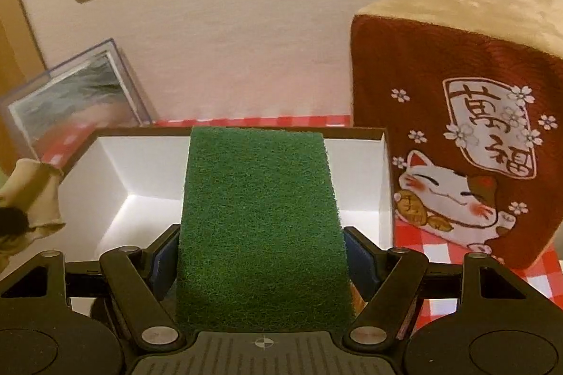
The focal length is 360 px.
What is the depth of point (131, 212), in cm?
45.2
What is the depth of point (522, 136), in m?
0.217
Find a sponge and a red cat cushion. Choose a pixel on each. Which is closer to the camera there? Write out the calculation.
Sponge: at (263, 253), depth ≈ 11.7 cm
Red cat cushion: at (484, 75), depth ≈ 22.0 cm
Compare the depths: 11.7 < 22.0
Closer to the camera: sponge
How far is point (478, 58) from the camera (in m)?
0.218
